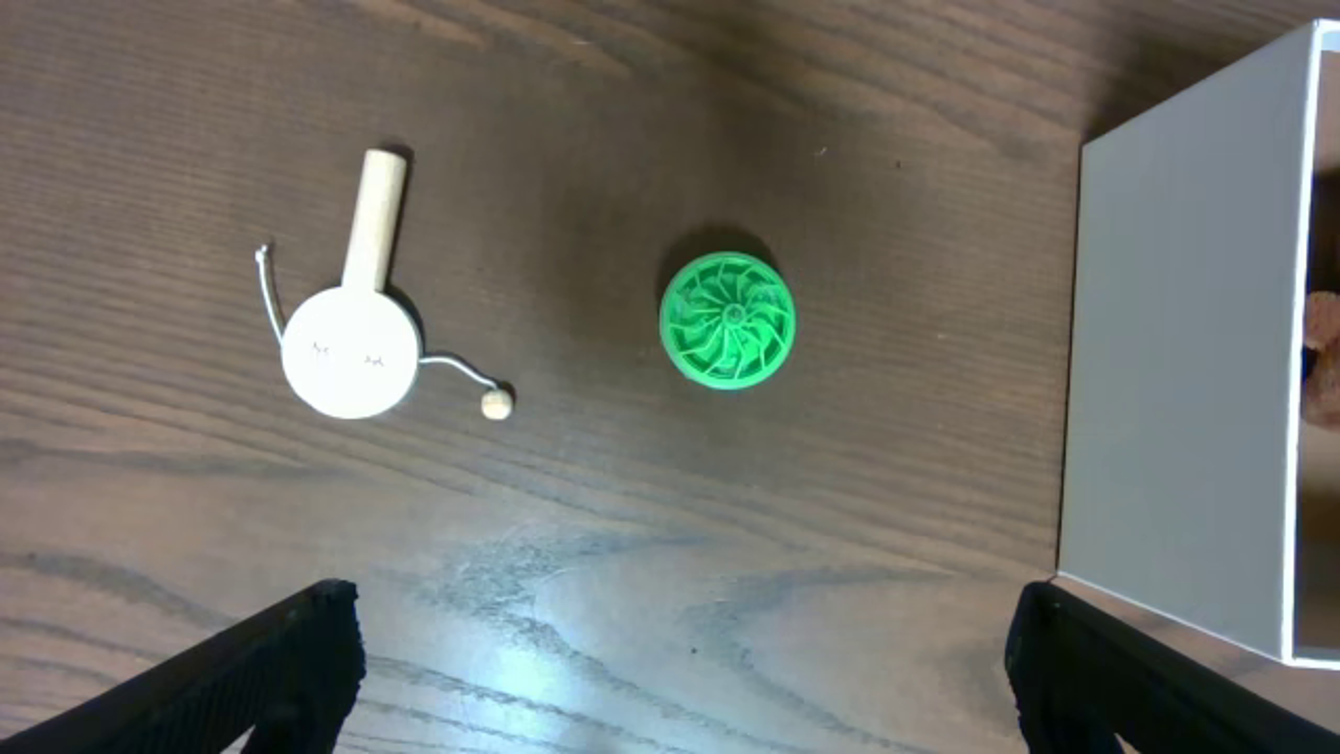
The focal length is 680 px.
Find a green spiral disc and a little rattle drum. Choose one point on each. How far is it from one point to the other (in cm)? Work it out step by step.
Green spiral disc: at (727, 311), depth ~ 25.2 cm
Little rattle drum: at (350, 342), depth ~ 25.8 cm
Difference in the image plane ~ 14.4 cm
Depth difference = 25.8 - 25.2 = 0.6 cm
Straight-line distance = sqrt(difference in the image plane**2 + depth difference**2) = sqrt(14.4**2 + 0.6**2) = 14.4 cm
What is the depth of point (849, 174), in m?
0.287
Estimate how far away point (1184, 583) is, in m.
0.220
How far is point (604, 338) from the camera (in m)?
0.277
